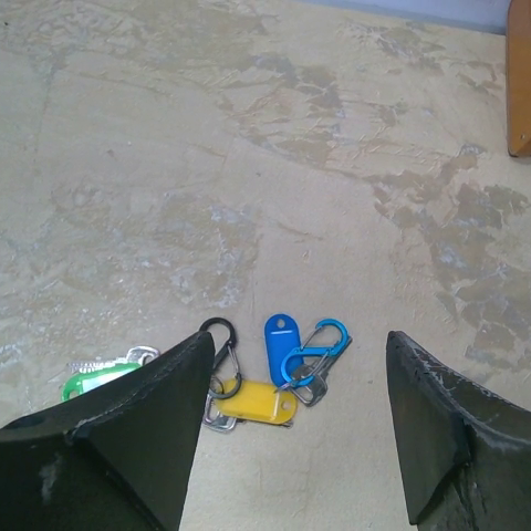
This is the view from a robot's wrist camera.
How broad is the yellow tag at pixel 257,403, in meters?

0.022 m

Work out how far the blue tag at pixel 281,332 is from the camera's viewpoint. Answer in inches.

10.8 in

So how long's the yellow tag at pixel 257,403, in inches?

1.6 in

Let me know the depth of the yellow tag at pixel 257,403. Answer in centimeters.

25.7 cm

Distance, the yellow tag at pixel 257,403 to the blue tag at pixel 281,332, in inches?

1.8 in

